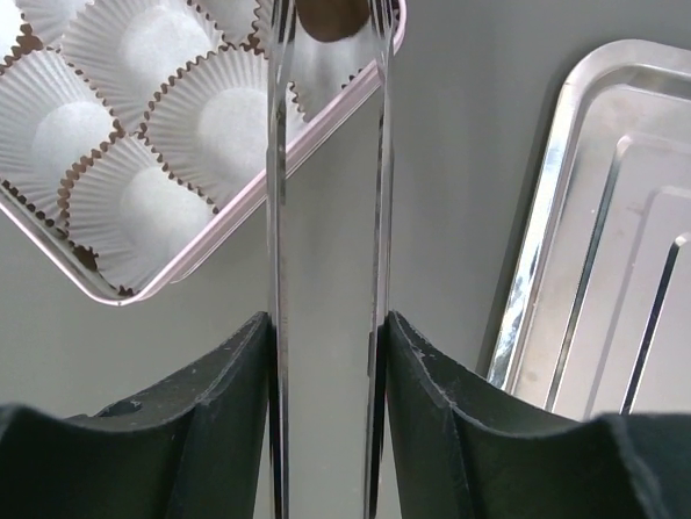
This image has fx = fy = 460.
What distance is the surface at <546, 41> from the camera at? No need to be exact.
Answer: 23 centimetres
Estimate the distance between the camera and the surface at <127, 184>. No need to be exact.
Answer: 21 centimetres
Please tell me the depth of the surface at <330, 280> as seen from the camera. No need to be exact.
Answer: 25 centimetres
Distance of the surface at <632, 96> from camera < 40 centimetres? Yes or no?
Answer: Yes
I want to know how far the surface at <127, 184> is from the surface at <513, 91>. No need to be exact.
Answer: 20 centimetres
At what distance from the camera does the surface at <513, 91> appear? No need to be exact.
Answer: 24 centimetres
